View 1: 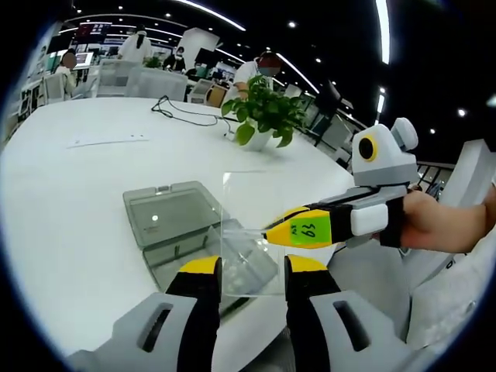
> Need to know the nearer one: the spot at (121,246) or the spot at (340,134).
spot at (121,246)
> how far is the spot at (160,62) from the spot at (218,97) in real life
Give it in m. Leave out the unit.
2.14
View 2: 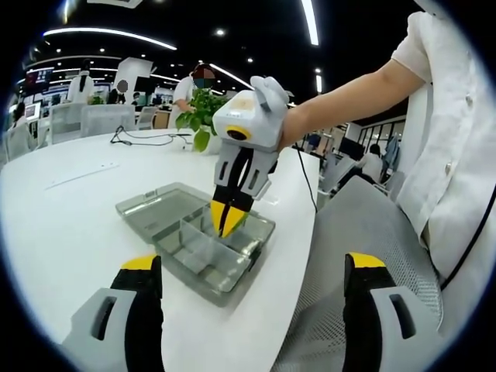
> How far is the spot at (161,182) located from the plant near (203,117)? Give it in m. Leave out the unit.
0.37
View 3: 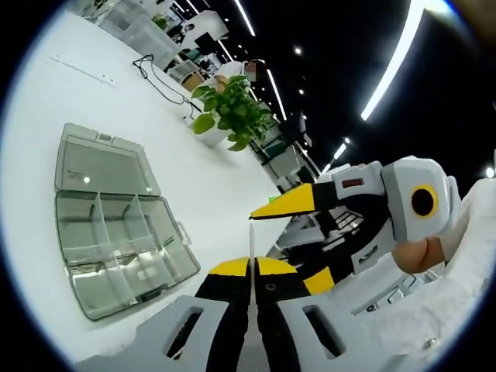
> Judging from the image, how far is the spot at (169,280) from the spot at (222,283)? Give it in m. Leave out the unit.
0.10
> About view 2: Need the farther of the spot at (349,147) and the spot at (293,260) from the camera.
spot at (349,147)
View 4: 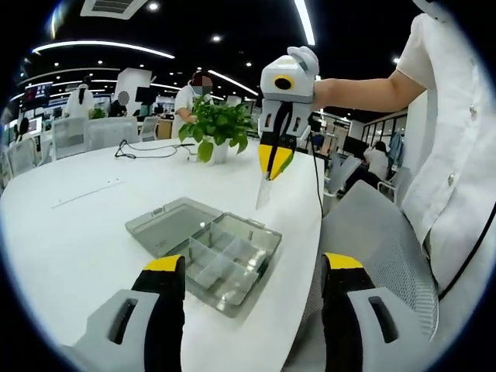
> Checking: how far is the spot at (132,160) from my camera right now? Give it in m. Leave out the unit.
0.60
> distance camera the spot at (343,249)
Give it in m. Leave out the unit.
0.26
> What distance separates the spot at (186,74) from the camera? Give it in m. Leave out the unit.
4.24
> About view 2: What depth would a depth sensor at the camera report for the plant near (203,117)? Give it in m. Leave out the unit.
0.62
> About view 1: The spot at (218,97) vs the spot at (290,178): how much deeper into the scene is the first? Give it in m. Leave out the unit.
3.31
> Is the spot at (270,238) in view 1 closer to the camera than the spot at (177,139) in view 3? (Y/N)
Y
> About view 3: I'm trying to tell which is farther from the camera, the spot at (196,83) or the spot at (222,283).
spot at (196,83)
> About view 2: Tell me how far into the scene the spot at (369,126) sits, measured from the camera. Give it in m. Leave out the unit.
4.60
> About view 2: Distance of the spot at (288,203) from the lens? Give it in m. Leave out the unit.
0.45
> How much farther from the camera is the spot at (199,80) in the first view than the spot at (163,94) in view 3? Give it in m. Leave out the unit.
1.59
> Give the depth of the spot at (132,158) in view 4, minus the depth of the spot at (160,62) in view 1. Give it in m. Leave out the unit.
-1.32
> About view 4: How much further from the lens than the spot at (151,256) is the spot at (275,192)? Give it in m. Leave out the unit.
0.35
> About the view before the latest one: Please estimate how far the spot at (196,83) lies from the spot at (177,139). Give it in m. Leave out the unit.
4.18
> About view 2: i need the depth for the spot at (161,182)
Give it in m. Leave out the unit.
0.38
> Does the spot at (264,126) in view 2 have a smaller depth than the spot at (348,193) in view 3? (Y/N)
N
